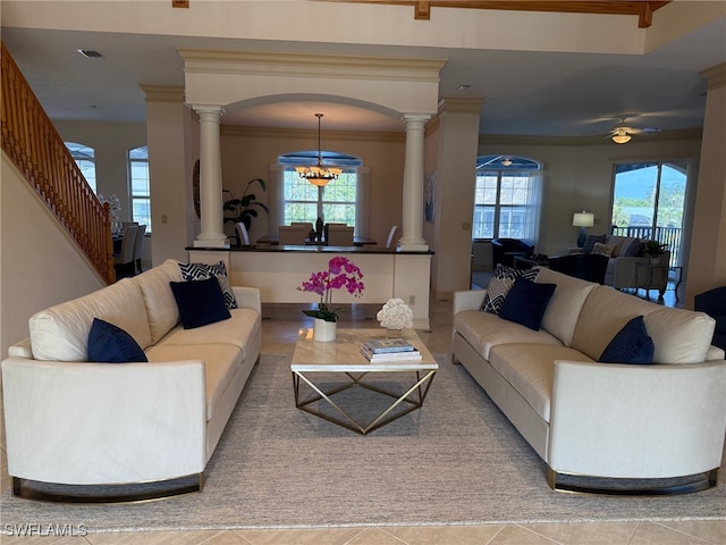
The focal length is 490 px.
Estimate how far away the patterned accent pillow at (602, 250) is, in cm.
863.3
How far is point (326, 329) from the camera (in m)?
3.270
